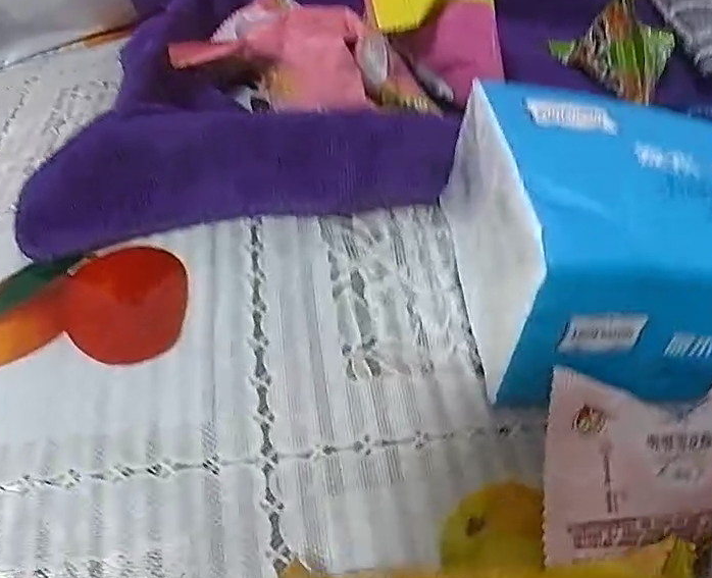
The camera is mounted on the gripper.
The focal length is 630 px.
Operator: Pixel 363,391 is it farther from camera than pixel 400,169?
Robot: Nope.
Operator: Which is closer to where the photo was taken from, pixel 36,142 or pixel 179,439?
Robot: Pixel 179,439.
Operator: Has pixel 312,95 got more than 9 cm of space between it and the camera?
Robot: Yep.
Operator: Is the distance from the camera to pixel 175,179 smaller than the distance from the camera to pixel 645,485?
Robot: Nope.
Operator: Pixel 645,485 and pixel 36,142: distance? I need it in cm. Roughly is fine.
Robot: Approx. 28 cm.
